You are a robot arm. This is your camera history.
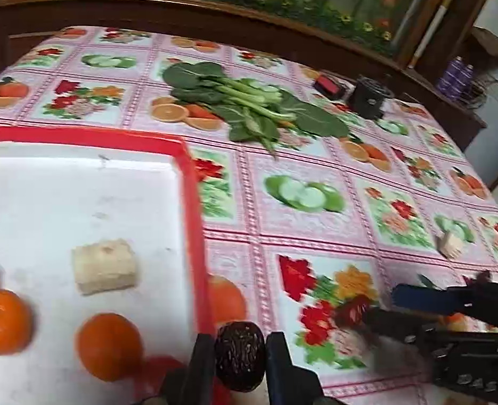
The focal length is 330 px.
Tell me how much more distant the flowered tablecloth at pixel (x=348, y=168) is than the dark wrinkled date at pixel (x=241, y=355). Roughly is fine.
About 11 inches

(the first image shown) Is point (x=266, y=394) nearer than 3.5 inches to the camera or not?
No

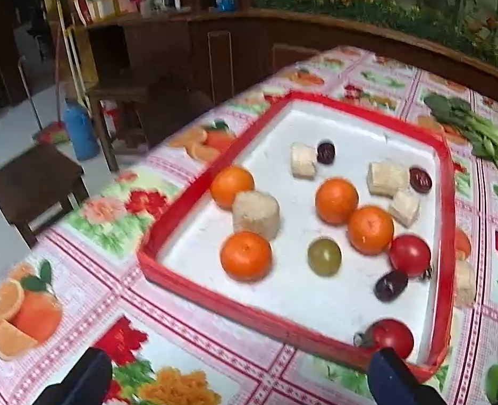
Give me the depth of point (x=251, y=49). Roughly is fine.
About 55 inches

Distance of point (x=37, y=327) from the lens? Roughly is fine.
About 7 inches

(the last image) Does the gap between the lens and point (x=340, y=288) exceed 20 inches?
No

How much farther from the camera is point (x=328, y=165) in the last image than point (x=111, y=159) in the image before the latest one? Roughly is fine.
2 inches

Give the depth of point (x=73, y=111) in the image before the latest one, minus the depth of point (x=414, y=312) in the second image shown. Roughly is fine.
4 inches

